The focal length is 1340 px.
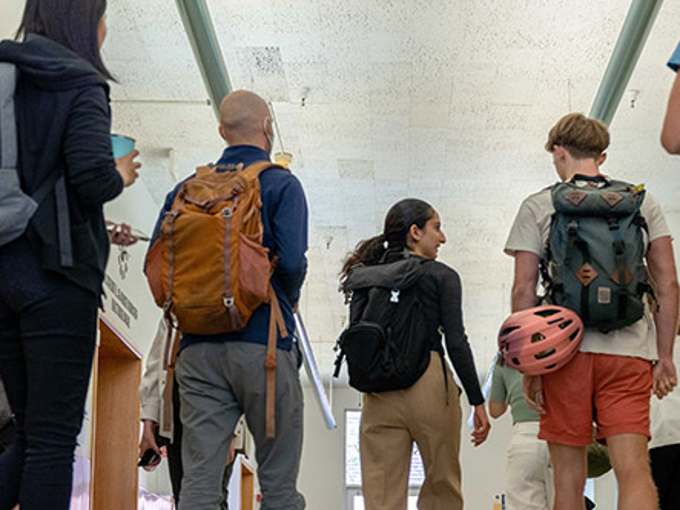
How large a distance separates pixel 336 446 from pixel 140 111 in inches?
490

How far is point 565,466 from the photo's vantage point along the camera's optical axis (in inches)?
133

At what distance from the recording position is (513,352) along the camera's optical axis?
3232 mm

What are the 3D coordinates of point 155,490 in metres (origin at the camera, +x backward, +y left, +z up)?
(-11.13, 1.51, -1.94)

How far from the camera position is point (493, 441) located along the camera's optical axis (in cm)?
2051

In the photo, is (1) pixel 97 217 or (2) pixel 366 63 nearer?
(1) pixel 97 217

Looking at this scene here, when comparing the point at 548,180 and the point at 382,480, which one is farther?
the point at 548,180

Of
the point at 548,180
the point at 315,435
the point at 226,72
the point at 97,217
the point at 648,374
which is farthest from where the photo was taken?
the point at 315,435

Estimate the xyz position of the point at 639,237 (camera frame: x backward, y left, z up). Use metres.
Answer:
(-3.44, -0.77, 0.05)

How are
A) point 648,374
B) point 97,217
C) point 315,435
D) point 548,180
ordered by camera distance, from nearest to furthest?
point 97,217 → point 648,374 → point 548,180 → point 315,435

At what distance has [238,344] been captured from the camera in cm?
332

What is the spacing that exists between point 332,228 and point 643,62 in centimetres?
445

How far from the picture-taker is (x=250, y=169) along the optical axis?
3.44 m

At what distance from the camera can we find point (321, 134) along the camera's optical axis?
9.79m

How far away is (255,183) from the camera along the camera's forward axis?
11.0 feet

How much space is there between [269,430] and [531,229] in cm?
88

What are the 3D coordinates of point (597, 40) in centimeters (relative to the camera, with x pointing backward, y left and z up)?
(-808, -156, 129)

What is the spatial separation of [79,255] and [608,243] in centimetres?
139

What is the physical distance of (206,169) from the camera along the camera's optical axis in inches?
137

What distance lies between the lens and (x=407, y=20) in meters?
7.92

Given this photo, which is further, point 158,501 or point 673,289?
point 158,501

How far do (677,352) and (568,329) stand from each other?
6.97ft

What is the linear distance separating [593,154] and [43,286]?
161 cm
